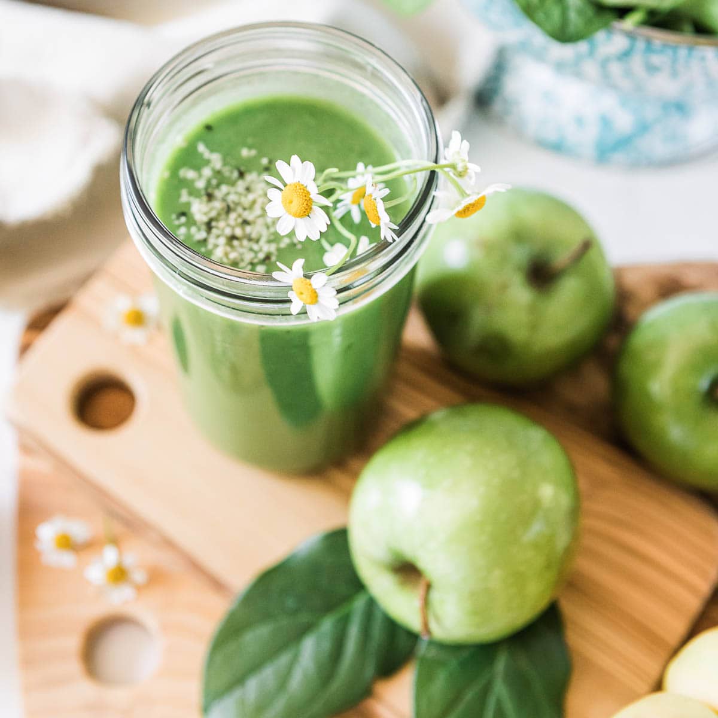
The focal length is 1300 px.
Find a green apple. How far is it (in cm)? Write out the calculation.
Location: (465, 523)
Endpoints: (409, 628), (523, 417)
Apparent size = sqrt((523 - 409)^2 + (628 - 417)^2) = 240 px
Physical size ≈ 7.4 cm
Depth = focal length * physical size / apparent size = 1300 * 7.4 / 240 = 40.1 cm
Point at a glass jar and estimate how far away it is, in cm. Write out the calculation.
Location: (250, 313)
Endpoints: (271, 23), (286, 468)
Apparent size = sqrt((286 - 271)^2 + (468 - 23)^2) = 445 px
Physical size ≈ 13.2 cm
Depth = focal length * physical size / apparent size = 1300 * 13.2 / 445 = 38.6 cm
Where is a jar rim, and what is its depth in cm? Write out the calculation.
Location: (234, 273)
Endpoints: (122, 191), (437, 136)
Apparent size = sqrt((437 - 122)^2 + (191 - 136)^2) = 320 px
Physical size ≈ 8.6 cm
Depth = focal length * physical size / apparent size = 1300 * 8.6 / 320 = 34.9 cm
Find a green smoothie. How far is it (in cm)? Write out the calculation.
Location: (254, 360)
Endpoints: (251, 102), (294, 469)
Apparent size = sqrt((294 - 251)^2 + (469 - 102)^2) = 370 px
Physical size ≈ 11.1 cm
Depth = focal length * physical size / apparent size = 1300 * 11.1 / 370 = 39.0 cm
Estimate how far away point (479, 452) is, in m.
0.401
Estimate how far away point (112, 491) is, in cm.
45.1
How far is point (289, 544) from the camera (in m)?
0.445
